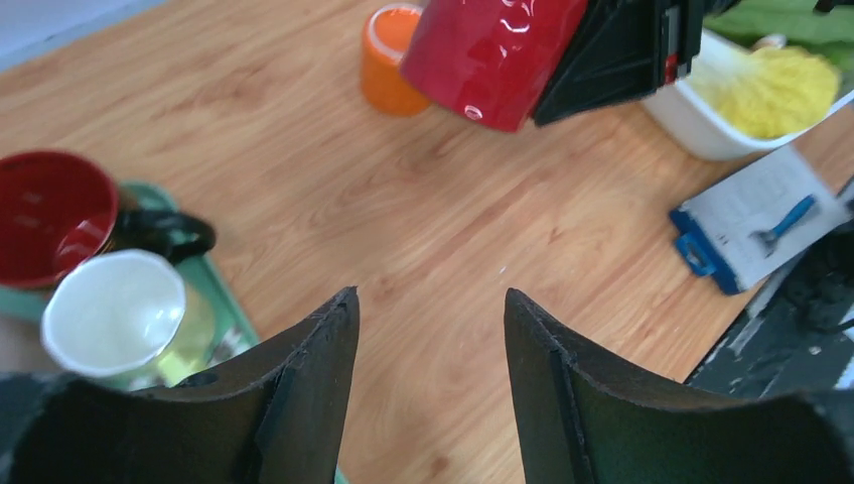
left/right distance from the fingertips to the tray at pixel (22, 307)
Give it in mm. left 308
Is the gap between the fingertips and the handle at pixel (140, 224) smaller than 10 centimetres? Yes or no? no
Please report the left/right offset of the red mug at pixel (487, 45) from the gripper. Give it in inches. right 1.1
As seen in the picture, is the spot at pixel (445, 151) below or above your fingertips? above
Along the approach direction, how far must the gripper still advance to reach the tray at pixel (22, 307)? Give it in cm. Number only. 8.6
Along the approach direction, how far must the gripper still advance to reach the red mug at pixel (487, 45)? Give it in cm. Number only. 14.7
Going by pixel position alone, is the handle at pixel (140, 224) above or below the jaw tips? above
